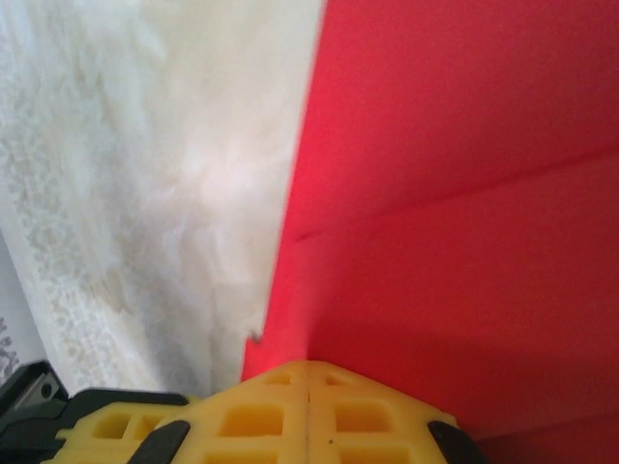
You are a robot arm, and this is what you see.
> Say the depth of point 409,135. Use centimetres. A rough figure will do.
6 cm
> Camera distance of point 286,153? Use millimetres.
77 mm
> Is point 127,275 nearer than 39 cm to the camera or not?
Yes
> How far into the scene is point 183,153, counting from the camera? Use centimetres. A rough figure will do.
11 cm
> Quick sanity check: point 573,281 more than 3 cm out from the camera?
Yes
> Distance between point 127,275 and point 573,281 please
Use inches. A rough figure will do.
7 in
